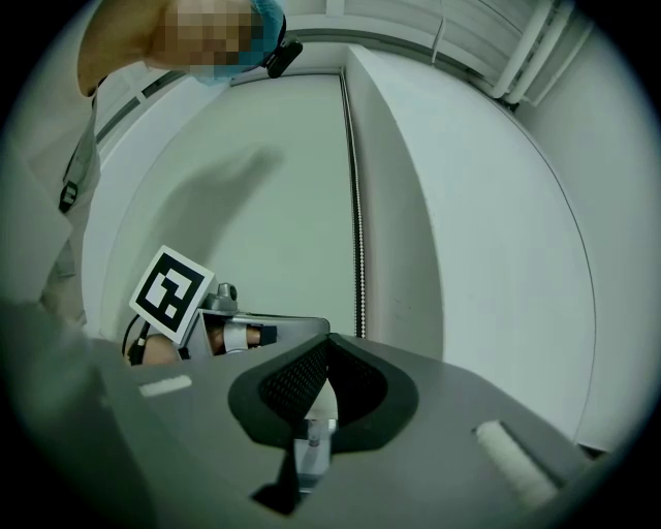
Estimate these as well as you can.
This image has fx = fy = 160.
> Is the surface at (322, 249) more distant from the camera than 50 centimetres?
nope
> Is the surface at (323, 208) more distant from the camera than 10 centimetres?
yep
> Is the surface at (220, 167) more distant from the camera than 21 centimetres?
yep
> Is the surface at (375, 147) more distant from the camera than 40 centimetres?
nope
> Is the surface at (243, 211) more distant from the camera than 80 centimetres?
nope
